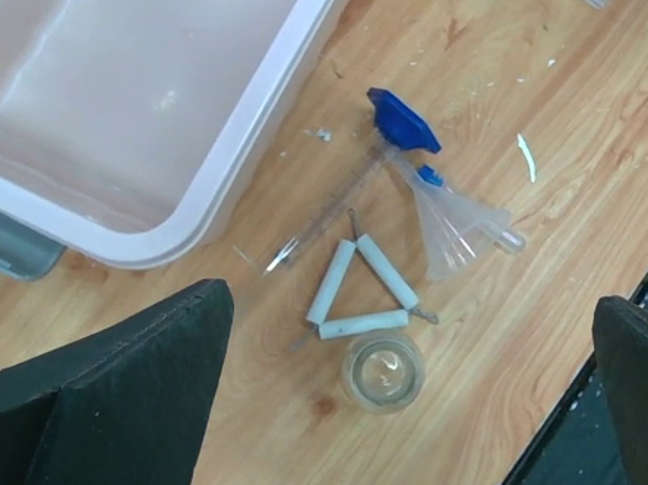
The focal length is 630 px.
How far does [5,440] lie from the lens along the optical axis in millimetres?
75

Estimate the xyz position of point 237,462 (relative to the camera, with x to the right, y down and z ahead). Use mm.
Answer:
(-50, 131, 390)

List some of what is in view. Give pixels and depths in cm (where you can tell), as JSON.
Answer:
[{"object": "blue-tipped rod", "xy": [401, 126], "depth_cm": 37.3}, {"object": "pink bin", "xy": [221, 177], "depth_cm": 26.4}, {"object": "funnel", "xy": [458, 222], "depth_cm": 40.4}, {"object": "small beaker", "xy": [381, 370]}, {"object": "white wire triangle", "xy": [362, 291]}]

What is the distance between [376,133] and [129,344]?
32.6 centimetres

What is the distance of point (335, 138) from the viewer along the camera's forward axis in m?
0.415

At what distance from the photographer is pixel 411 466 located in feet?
1.263

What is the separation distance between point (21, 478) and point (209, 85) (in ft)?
1.201

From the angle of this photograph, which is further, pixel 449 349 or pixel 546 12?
pixel 546 12

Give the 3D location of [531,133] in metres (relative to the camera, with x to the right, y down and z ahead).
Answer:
(0.140, -0.074, 0.411)

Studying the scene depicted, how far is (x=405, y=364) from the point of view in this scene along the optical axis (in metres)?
0.329

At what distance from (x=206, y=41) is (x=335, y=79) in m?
0.087

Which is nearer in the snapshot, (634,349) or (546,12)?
(634,349)

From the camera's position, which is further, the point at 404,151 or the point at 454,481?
the point at 404,151

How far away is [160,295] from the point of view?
40.6 centimetres

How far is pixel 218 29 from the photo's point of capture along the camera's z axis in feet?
1.389

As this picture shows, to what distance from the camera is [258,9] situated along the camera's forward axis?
0.424 meters

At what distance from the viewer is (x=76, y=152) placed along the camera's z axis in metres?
0.415
